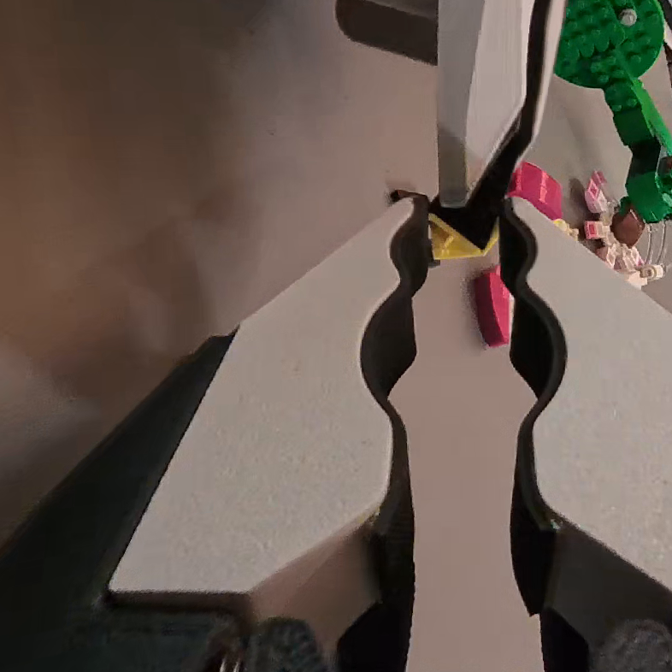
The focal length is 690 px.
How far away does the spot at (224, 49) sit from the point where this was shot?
182 mm
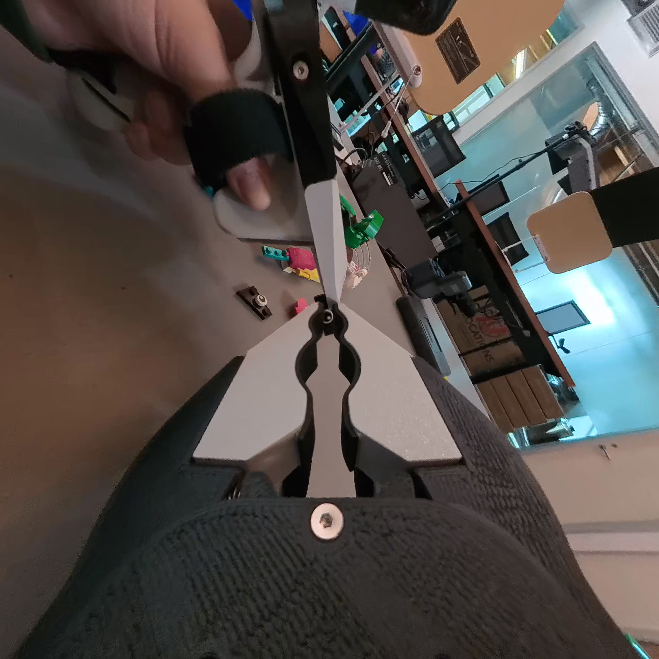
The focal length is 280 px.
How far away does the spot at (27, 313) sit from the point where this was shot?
101 mm
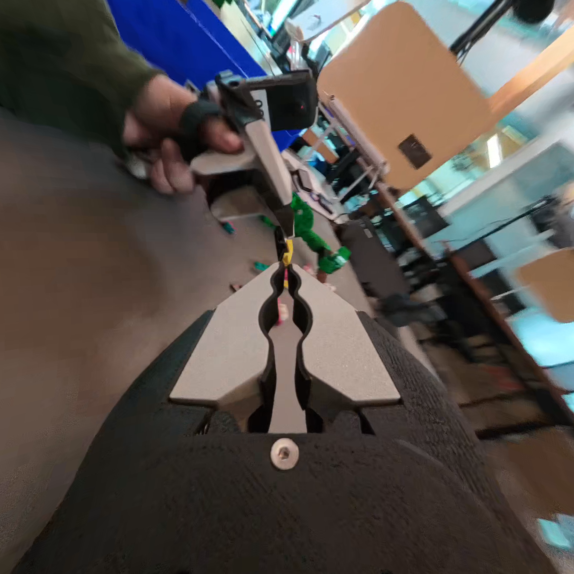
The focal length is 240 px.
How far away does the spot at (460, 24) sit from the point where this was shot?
3484 mm
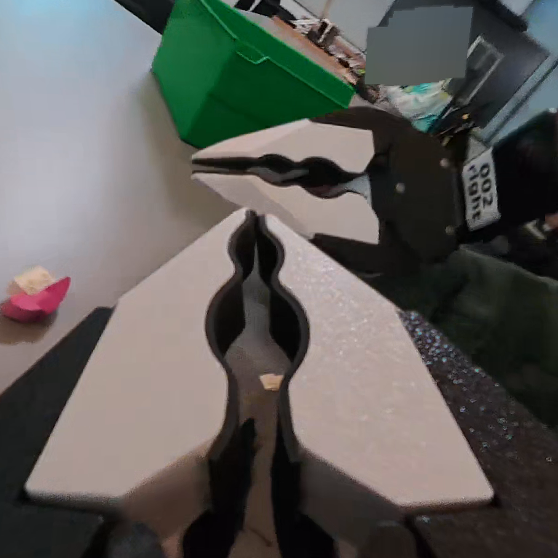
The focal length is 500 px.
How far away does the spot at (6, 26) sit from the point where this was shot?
405 mm
